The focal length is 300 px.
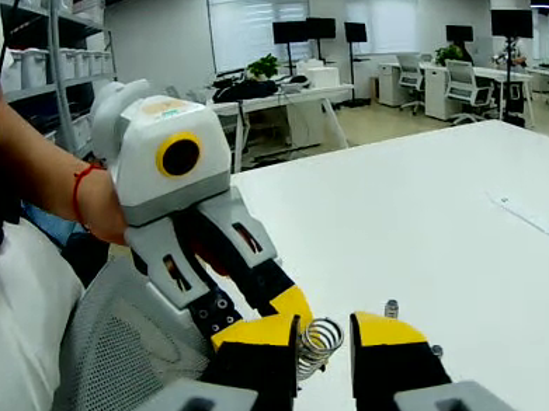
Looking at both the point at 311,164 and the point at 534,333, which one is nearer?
the point at 534,333

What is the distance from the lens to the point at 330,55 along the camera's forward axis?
4.44 metres

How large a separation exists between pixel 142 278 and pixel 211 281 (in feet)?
0.67

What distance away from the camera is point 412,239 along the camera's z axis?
1.509ft

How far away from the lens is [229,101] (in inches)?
88.53

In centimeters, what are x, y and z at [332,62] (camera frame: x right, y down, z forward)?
(90.9, -239.9, 447.8)

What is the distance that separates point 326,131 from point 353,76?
217.8 cm

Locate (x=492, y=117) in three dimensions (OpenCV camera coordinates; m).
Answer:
(2.821, -1.127, 2.979)

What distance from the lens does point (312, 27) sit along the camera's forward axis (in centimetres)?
399.1

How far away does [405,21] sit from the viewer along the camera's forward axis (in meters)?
4.30

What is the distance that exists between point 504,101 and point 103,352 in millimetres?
4117

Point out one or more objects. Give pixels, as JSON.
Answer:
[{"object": "spring", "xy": [318, 347]}]

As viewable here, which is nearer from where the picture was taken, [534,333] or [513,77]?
[534,333]

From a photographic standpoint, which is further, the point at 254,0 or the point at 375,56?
the point at 375,56

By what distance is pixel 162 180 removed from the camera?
0.528ft

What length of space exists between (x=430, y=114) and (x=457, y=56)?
0.94m

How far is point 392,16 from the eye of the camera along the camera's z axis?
4235 millimetres

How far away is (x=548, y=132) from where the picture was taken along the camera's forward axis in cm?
245.2
